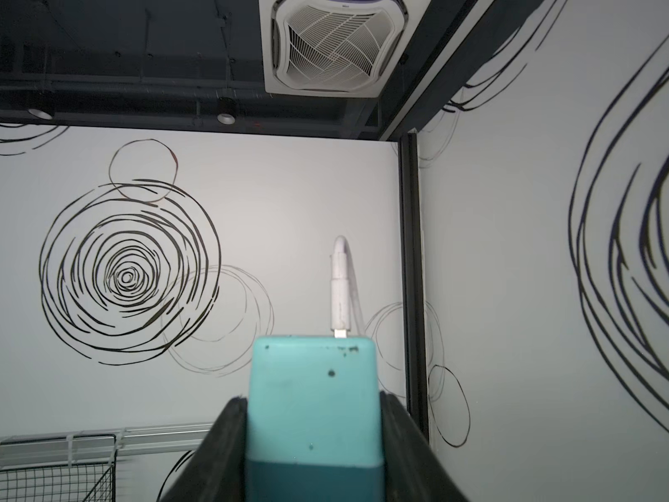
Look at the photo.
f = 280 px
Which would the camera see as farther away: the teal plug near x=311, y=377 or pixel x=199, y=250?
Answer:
pixel x=199, y=250
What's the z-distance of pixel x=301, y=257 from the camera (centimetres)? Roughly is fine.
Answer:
55cm
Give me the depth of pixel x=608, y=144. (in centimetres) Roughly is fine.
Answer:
26cm
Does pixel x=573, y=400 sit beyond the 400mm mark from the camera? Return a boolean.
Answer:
false
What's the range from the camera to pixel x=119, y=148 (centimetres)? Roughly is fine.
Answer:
50cm
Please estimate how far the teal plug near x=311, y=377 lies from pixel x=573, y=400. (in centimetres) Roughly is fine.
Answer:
32cm
